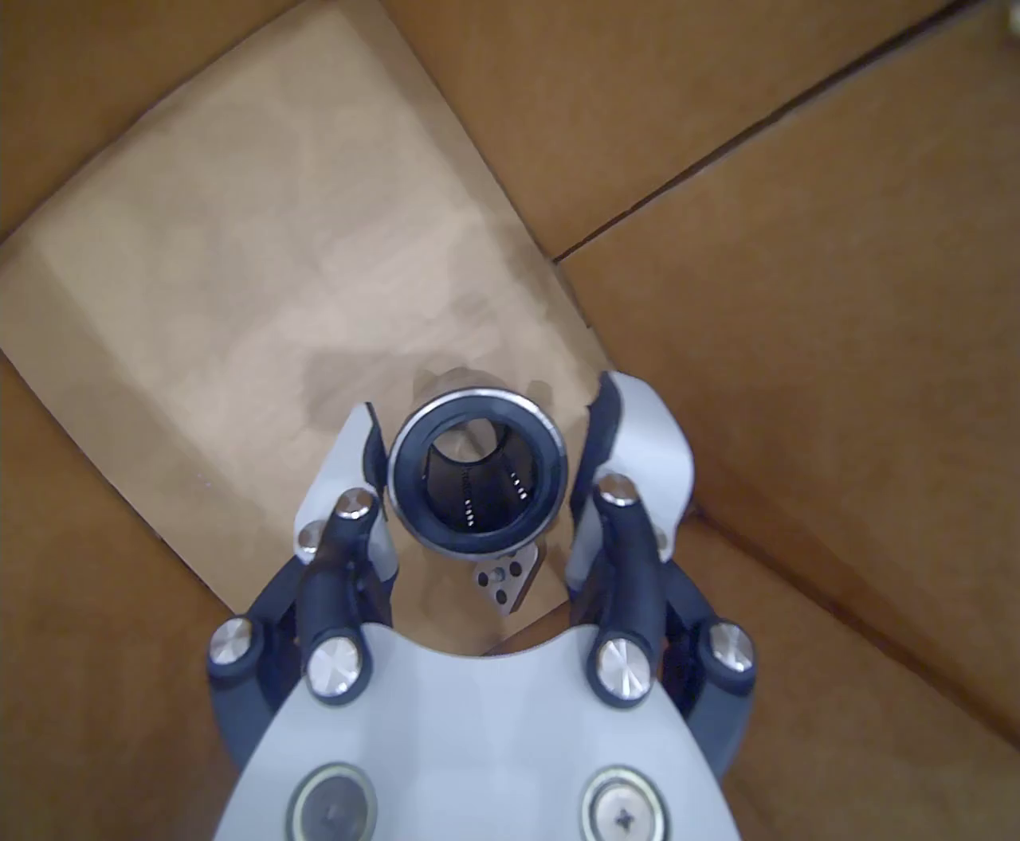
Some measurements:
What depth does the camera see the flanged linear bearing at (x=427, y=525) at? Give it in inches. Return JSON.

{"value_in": 4.1}

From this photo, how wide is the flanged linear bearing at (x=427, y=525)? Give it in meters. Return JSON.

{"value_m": 0.049}

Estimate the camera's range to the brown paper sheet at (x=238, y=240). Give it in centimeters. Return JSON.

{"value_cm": 14.6}

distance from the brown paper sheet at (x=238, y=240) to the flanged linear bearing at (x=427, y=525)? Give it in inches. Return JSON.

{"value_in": 5.3}

